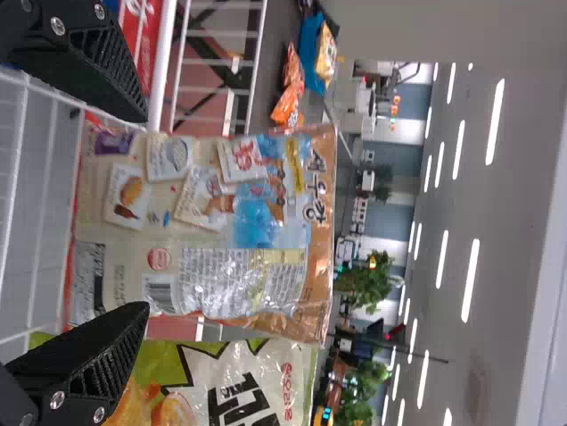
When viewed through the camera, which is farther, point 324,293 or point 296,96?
point 296,96

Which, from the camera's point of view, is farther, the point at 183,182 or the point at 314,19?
the point at 314,19

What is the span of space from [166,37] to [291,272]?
263 millimetres

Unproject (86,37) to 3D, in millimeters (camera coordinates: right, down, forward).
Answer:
(-61, -55, 109)

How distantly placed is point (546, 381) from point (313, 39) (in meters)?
1.359

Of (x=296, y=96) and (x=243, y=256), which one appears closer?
(x=243, y=256)

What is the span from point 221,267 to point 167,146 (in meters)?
0.090

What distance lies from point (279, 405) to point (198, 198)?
0.189 m

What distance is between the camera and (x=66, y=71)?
0.113 meters

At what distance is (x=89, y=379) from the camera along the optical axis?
0.323 feet

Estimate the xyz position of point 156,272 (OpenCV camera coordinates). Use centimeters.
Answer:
(-8.3, 3.9, 22.9)

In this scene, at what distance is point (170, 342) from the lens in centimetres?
29.1

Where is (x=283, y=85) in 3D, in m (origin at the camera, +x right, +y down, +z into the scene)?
(0.002, -0.446, 1.222)

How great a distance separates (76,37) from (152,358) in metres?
0.245

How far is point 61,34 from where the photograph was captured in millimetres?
98

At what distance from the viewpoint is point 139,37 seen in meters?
0.330

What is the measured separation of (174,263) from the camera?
230 mm

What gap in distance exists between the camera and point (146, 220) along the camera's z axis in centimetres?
22.9

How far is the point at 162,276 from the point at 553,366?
28.3cm

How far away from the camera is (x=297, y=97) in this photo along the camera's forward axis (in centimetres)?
128.6

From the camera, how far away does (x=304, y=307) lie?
0.846ft
